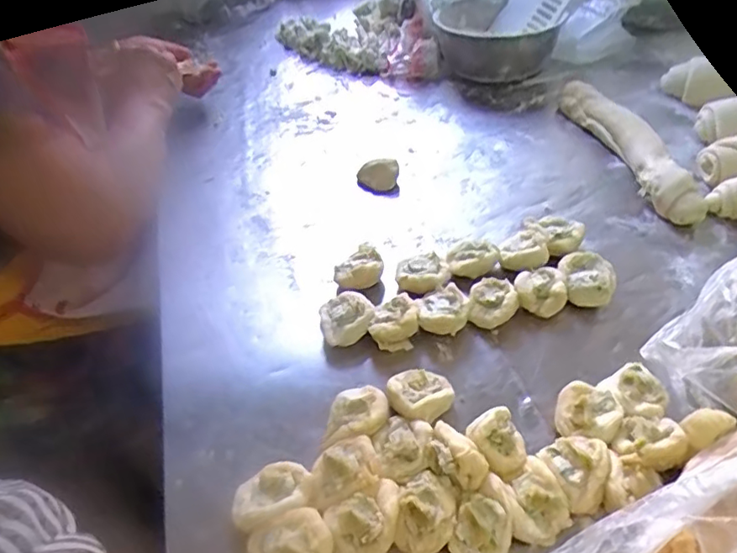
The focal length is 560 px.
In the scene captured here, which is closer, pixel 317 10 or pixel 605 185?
pixel 605 185

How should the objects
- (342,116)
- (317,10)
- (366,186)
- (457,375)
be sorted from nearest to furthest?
(457,375)
(366,186)
(342,116)
(317,10)

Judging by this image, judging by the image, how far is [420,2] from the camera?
819 mm

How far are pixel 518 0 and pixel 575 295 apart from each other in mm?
588

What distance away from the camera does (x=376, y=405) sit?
16.88 inches

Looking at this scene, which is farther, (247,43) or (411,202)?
(247,43)

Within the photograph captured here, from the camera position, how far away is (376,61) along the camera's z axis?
2.789ft

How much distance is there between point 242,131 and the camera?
768 mm

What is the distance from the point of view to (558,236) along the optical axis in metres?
0.55

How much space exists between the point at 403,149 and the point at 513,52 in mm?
229

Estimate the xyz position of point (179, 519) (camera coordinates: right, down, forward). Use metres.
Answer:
(-0.134, 0.173, 0.400)

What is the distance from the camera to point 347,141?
2.439 feet

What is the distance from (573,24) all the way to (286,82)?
440 millimetres

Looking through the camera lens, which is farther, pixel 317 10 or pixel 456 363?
pixel 317 10

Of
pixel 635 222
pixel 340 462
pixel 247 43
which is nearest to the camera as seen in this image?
pixel 340 462

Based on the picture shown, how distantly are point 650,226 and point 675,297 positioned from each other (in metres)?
0.10

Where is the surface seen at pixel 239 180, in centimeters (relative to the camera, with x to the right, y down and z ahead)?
(-15.9, -11.8, 69.4)

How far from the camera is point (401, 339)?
49.1cm

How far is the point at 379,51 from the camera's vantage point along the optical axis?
858 mm

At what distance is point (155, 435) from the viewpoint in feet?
2.18

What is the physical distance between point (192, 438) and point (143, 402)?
25.4cm

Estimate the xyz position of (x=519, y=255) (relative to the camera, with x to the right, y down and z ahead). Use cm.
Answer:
(14.3, -2.0, 53.5)

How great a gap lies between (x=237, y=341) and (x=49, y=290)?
206mm
